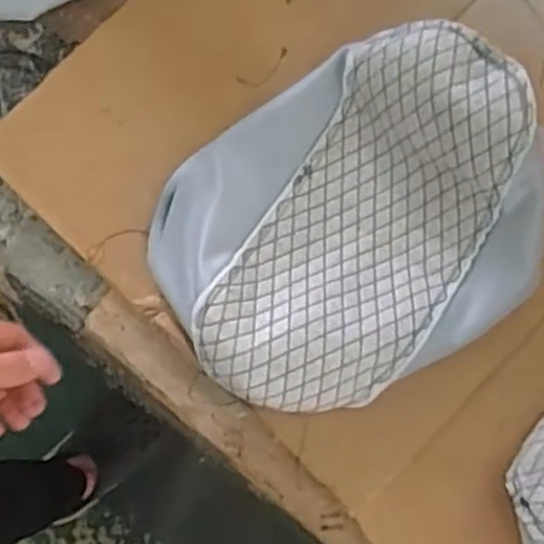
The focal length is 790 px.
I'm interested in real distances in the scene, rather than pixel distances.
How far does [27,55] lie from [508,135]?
1.274 ft

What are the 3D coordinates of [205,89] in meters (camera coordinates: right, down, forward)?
(-0.053, -0.145, 0.632)

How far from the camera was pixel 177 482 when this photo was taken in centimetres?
127.8

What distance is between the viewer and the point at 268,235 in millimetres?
598

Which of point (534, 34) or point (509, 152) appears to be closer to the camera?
point (509, 152)

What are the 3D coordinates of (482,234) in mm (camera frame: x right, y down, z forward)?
(155, -28, 589)

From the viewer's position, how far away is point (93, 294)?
0.627 metres

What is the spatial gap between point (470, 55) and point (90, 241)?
31.3 centimetres

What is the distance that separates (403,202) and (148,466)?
81.6 cm

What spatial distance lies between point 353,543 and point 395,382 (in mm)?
123

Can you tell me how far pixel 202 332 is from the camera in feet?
1.805

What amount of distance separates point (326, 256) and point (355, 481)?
16.7 cm

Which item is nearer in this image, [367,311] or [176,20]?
[367,311]

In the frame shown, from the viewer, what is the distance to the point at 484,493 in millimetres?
569

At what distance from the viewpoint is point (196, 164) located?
2.001ft

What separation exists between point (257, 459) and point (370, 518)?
93mm

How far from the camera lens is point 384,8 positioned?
650 millimetres

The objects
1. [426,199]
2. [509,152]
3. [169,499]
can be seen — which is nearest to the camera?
[509,152]

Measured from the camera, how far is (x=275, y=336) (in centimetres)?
55.4

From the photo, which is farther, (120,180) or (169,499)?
(169,499)

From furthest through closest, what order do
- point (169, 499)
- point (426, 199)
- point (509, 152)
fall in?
point (169, 499) > point (426, 199) > point (509, 152)

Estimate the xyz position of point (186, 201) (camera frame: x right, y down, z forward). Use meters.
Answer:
(-0.065, -0.053, 0.601)

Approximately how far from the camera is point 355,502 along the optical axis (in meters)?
0.573
